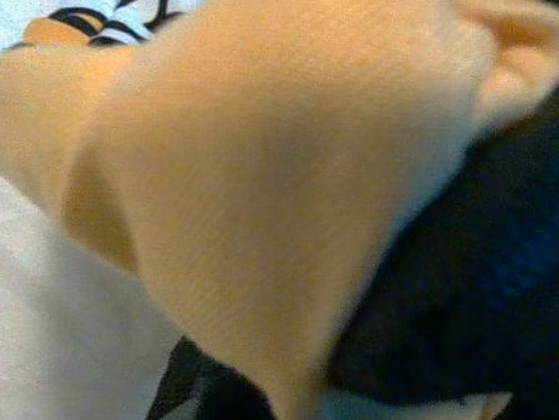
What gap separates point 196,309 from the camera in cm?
5.6

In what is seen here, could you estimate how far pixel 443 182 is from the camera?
1.99 inches

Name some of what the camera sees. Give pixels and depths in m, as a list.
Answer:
- yellow fabric (264, 168): 0.051 m

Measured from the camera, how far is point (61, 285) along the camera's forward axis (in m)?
0.175

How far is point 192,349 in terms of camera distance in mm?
71

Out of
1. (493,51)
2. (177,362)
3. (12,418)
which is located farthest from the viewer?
(12,418)

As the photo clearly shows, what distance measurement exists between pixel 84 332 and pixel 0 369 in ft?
0.085

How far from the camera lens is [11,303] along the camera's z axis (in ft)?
0.539

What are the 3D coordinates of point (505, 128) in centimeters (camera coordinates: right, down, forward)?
(2.4, -0.9, 5.0)

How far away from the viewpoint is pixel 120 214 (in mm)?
58

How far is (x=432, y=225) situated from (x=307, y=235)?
1.3 cm

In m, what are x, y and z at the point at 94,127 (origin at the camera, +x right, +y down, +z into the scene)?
(-0.020, -0.009, 0.056)

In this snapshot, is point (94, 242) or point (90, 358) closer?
point (94, 242)

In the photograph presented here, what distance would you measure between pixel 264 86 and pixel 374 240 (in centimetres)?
1.9

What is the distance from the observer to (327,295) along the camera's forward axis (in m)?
0.052

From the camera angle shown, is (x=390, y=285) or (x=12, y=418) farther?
(x=12, y=418)

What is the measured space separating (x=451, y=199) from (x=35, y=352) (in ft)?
0.497

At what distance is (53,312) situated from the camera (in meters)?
0.169
